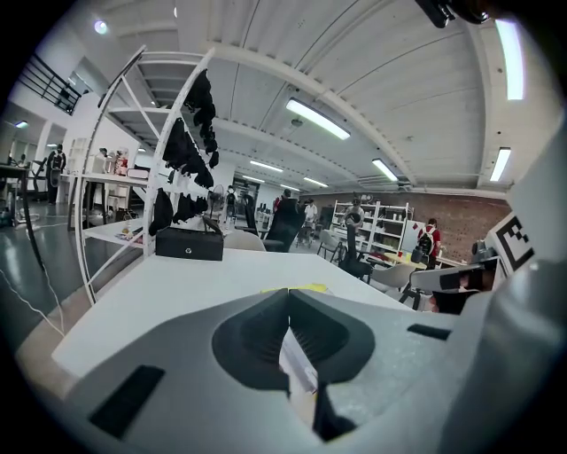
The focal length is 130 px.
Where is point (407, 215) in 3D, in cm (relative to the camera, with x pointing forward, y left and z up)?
(301.0, -346.8, 21.2)

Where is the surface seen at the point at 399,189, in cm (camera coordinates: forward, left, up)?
(334.4, -351.0, 105.7)

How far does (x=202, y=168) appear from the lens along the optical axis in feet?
4.018

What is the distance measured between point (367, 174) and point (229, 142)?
14.318 ft

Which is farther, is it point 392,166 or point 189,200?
point 392,166

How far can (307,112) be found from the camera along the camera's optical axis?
5.186ft

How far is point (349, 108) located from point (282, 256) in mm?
2342

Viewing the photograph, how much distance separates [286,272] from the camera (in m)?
0.474

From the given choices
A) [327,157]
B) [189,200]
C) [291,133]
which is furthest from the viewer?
[327,157]

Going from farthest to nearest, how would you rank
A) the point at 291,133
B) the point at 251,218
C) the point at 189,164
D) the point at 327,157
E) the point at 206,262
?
1. the point at 327,157
2. the point at 291,133
3. the point at 251,218
4. the point at 189,164
5. the point at 206,262

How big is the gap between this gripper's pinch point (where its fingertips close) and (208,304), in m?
0.242

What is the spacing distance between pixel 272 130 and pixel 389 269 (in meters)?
3.362

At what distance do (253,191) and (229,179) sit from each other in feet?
3.046

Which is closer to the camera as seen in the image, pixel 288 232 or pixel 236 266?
pixel 236 266

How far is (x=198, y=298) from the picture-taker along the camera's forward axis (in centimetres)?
24.0

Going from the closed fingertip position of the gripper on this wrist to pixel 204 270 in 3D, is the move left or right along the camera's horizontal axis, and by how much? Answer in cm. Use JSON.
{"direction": "left", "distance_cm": 25.5}

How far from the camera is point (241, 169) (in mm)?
4145

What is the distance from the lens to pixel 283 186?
15.512 feet

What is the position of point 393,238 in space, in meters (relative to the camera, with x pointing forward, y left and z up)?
(3.199, -3.086, -0.448)

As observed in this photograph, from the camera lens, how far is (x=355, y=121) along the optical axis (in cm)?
168.0

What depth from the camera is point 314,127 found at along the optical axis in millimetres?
2341

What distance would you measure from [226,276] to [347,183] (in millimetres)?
5012

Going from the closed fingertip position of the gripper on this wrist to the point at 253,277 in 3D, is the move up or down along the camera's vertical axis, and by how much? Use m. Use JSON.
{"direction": "down", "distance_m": 0.116}

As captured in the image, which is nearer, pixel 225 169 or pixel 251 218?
pixel 251 218

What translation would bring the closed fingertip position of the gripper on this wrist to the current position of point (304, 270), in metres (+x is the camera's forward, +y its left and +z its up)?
(0.418, -0.068, -0.139)

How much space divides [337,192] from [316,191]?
811 millimetres

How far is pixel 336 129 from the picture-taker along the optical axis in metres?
1.825
